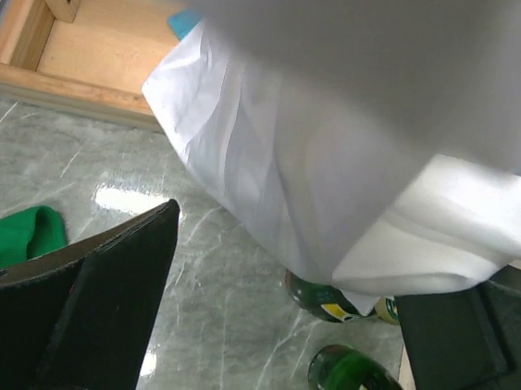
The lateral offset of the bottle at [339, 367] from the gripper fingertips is 2 in to the right.
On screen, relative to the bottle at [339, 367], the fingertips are higher.
